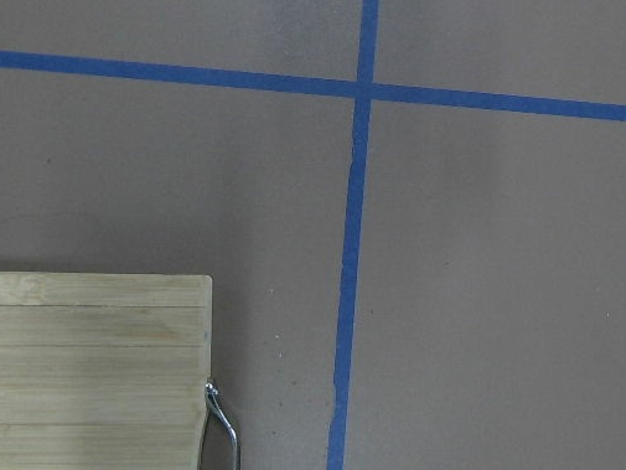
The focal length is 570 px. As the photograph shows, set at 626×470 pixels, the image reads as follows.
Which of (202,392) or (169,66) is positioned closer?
(202,392)

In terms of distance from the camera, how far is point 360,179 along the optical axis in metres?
0.36

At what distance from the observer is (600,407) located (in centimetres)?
36.1

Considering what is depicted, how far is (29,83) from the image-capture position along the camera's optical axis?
0.36 metres

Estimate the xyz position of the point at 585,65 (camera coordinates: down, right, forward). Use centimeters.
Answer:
(-11.2, 17.9, 37.0)

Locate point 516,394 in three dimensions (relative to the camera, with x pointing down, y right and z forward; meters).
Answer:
(0.103, 0.131, 0.360)

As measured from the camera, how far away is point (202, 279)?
346mm

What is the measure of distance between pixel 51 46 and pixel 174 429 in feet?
0.81

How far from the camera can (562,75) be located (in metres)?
0.37

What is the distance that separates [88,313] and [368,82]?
22.2 centimetres

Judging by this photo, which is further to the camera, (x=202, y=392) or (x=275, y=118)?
(x=275, y=118)

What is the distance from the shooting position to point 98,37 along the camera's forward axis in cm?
36.6

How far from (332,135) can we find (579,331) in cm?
20.4

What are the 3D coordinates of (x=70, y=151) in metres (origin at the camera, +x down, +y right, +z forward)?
(-0.051, -0.150, 0.363)

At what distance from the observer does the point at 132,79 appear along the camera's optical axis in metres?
0.36

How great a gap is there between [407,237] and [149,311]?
164 millimetres

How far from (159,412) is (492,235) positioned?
9.18 inches

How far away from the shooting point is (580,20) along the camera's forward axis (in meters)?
0.37

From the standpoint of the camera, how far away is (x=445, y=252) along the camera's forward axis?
0.36 m

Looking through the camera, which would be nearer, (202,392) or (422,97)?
(202,392)

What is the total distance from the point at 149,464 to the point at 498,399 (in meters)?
0.22
